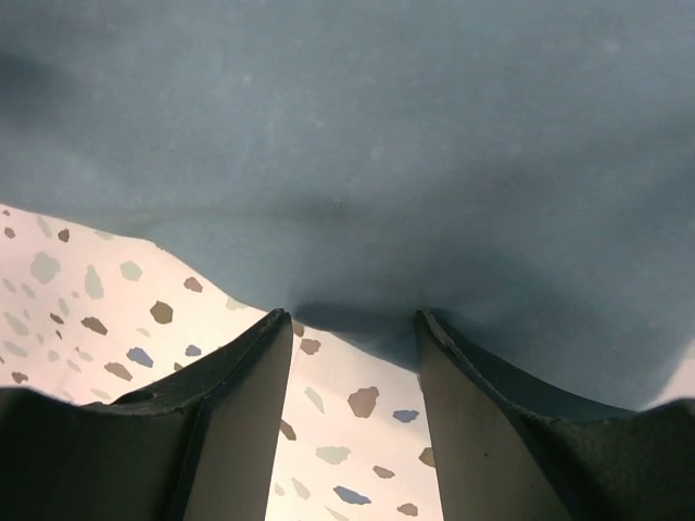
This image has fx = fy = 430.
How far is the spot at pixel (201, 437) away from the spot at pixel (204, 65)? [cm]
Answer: It's about 12.5 centimeters.
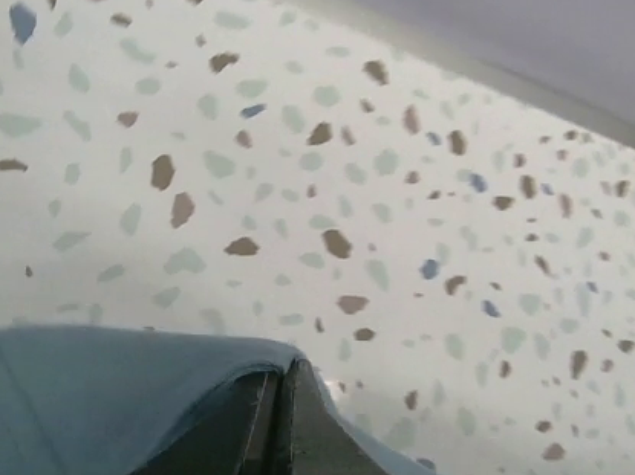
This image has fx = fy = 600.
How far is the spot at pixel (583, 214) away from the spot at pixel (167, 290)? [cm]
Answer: It's about 33.9 centimeters.
